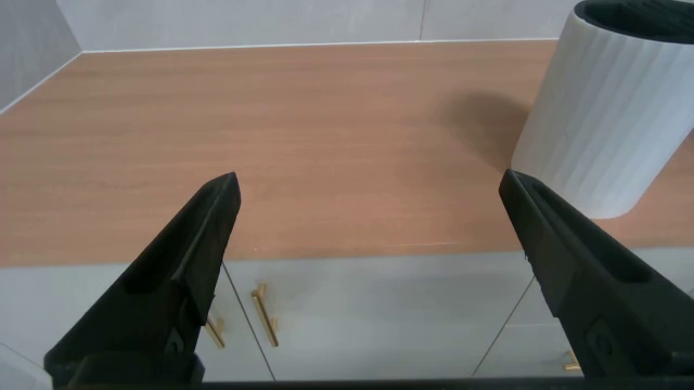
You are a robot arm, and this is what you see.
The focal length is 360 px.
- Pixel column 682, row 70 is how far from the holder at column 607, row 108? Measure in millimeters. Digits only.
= 58
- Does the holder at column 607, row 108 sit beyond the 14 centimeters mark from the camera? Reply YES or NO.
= YES
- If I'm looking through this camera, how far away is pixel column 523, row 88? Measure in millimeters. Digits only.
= 671
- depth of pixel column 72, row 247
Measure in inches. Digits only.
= 15.6
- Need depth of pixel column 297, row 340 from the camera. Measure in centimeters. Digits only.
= 60.0
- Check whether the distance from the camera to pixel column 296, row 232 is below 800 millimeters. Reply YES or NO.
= YES
